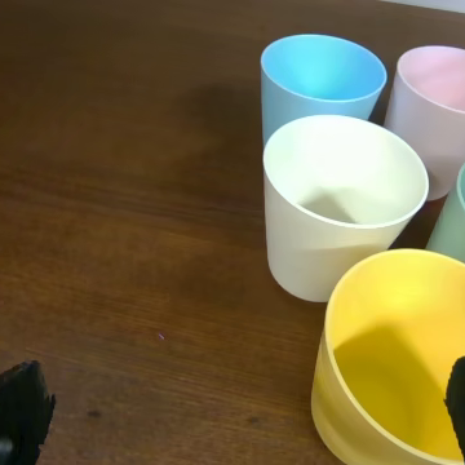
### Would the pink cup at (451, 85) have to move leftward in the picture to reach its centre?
Yes.

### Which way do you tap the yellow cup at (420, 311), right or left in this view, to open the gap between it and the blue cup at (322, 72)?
Right.

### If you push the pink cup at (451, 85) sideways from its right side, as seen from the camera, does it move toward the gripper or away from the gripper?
Toward the gripper.

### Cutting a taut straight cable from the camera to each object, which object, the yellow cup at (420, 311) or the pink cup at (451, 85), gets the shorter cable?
The yellow cup.

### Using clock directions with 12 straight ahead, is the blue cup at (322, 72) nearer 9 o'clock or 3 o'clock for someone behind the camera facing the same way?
3 o'clock.

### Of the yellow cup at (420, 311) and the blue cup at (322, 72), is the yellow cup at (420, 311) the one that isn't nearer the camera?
No.

